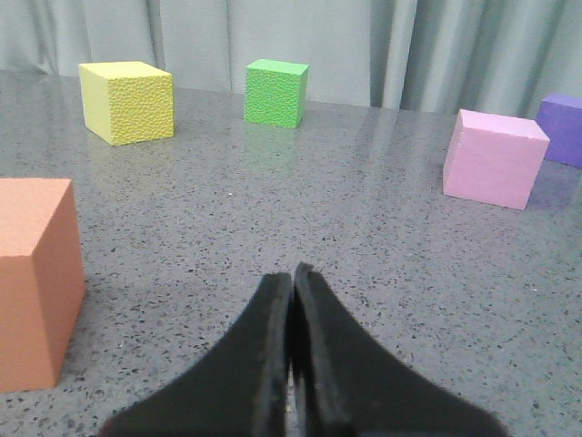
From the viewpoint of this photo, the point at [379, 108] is 62cm away.
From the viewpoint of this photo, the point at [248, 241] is 28cm away.
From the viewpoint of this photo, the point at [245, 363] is 7cm away.
